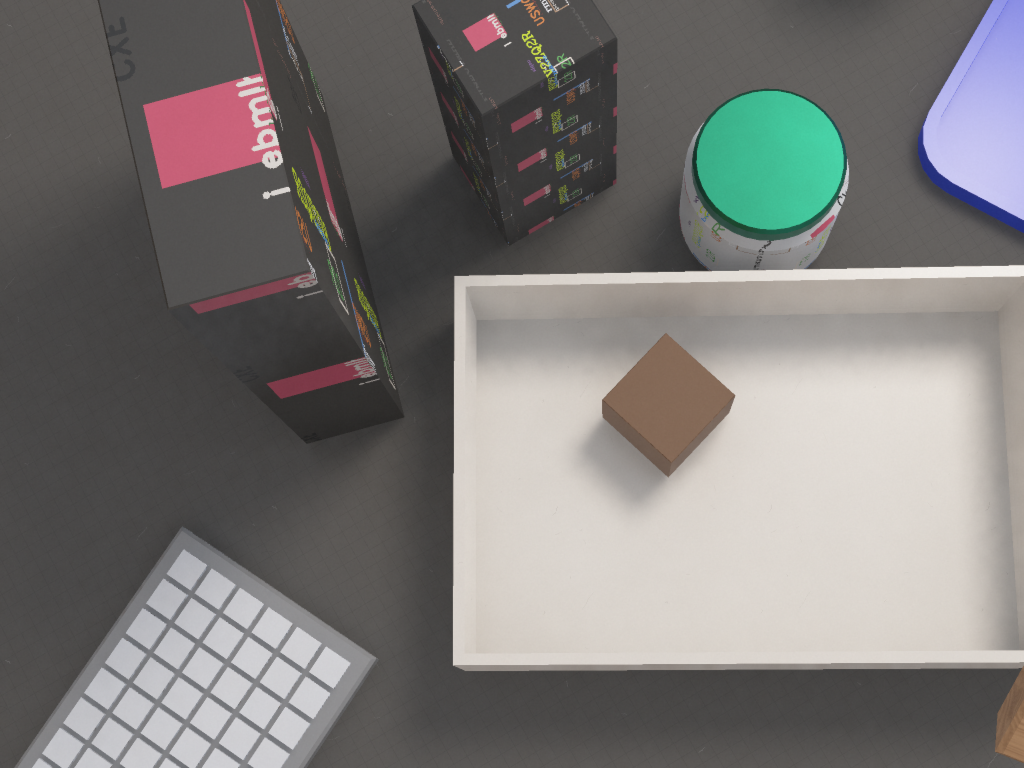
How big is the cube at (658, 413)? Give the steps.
Actual span ~ 5.7 cm
Edges: (631, 443), (702, 366)
Span in pixels = sqrt((702 - 631)**2 + (443 - 366)**2) = 105 px
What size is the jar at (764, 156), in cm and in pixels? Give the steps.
Actual span ~ 9.5 cm
Edges: (764, 89), (764, 269)
Span in pixels = 269 - 89 = 180 px
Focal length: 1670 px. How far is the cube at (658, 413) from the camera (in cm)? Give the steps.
Distance = focal length * actual span / span in pixels = 1670 * 5.7 / 105 = 90.7 cm
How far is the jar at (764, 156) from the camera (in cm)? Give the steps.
Distance = focal length * actual span / span in pixels = 1670 * 9.5 / 180 = 88.1 cm
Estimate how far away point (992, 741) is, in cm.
87.9
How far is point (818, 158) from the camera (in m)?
0.852
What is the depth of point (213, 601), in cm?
90.1
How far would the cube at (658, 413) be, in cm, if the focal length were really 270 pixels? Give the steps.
Distance = focal length * actual span / span in pixels = 270 * 5.7 / 105 = 14.7 cm
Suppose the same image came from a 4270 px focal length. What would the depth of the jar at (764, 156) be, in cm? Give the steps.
Distance = focal length * actual span / span in pixels = 4270 * 9.5 / 180 = 225.4 cm
